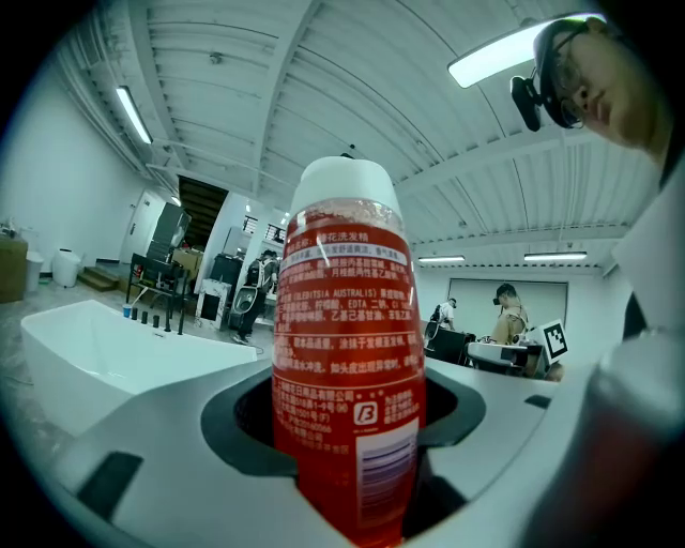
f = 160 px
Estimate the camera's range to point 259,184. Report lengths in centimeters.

274.4 cm

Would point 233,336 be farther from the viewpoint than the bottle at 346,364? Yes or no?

Yes

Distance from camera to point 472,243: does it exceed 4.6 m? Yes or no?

No

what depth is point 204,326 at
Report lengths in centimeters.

215.6 cm

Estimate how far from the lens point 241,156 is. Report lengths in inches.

81.7 in

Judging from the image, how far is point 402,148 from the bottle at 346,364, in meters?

2.201 m

